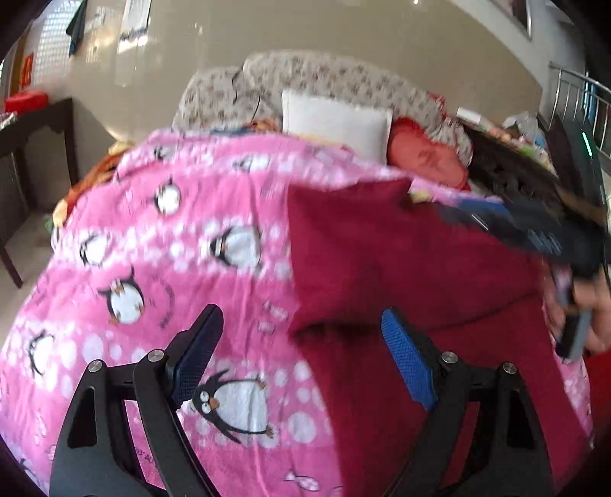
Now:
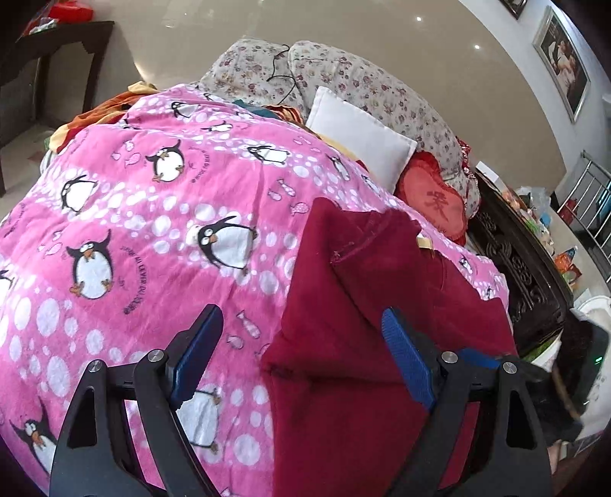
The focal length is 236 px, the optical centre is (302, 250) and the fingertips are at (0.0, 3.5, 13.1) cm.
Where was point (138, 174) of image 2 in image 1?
[143, 216]
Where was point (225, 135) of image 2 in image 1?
[209, 161]
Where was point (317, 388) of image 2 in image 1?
[354, 349]
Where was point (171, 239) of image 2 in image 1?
[187, 258]
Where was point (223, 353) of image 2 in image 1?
[257, 340]
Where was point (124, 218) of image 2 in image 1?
[142, 253]
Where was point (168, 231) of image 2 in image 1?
[184, 253]
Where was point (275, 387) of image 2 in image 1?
[312, 357]
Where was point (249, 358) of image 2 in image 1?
[283, 339]
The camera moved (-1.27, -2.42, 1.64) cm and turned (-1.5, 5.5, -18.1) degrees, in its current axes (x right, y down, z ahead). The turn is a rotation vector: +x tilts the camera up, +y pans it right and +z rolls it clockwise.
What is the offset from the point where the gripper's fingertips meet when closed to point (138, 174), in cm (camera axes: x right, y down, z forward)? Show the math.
In image 1: (143, 216)
Lens distortion: large, but it mostly cancels out here
Without the rotation = (143, 216) rotated by (1.5, -5.5, 18.1) degrees = (128, 152)
Disparity in y = 152 - 174 = -22 px
Pixels from centre = 152 - 250 = -98 px
Depth = (focal length * move down - pixels from centre * move ahead) / disparity = (236 * (-2.42) - (-98) * 1.64) / (-22) = (-571.12 - (-160.72)) / (-22) = -410.4 / (-22) = 18.7 cm
Right of the camera ~ -16.6 cm
Down from the camera ~ -7.6 cm
From the fingertips = (right, down, depth) - fingertips = (-16.6, -7.6, 18.7) - (0.0, 3.5, 13.1) = (-16.6, -11.1, 5.6) cm
Is that point where the fingertips would close? no
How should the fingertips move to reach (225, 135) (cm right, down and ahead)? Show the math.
In image 1: (209, 161)
Lens distortion: large, but it mostly cancels out here
Without the rotation = (209, 161) rotated by (1.5, -5.5, 18.1) degrees = (216, 121)
Disparity in y = 121 - 135 = -14 px
Pixels from centre = 121 - 250 = -129 px
Depth = (focal length * move down - pixels from centre * move ahead) / disparity = (236 * (-2.42) - (-129) * 1.64) / (-14) = (-571.12 - (-211.56)) / (-14) = -359.56 / (-14) = 25.7 cm
Right of the camera ~ -9.5 cm
Down from the camera ~ -14.2 cm
From the fingertips = (right, down, depth) - fingertips = (-9.5, -14.2, 25.7) - (0.0, 3.5, 13.1) = (-9.5, -17.7, 12.6) cm
Is that point where the fingertips would close? no
